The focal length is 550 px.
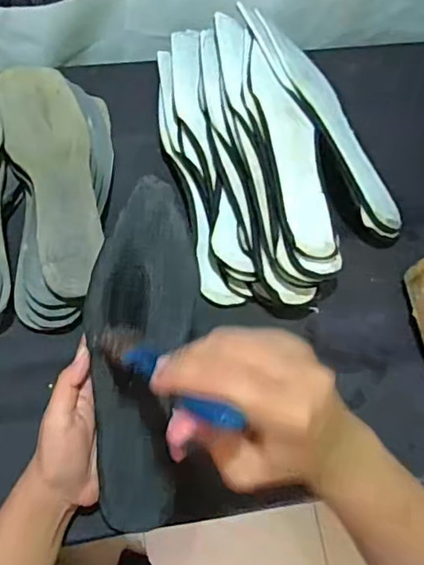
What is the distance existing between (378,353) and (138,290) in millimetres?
257

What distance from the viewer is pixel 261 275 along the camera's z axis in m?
0.493

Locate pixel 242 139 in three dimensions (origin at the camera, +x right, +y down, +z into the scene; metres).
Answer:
(0.021, -0.130, 0.520)

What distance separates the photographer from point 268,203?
1.642 feet

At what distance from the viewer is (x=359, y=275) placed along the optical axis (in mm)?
560

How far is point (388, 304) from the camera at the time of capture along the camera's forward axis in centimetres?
55.4

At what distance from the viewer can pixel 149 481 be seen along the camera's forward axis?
0.404 meters

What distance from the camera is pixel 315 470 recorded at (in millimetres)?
296

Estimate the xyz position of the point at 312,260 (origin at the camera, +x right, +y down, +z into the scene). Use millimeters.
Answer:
(78, -18, 492)

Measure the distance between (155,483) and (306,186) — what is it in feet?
0.962

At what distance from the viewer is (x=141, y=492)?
40.5 centimetres

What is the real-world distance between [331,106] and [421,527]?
421 millimetres

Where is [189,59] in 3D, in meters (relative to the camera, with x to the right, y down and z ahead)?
(-0.029, -0.226, 0.570)

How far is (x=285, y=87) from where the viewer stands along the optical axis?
56.9 cm

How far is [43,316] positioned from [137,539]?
95.7 cm

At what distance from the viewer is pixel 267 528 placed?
1.345 meters

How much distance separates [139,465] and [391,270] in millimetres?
311
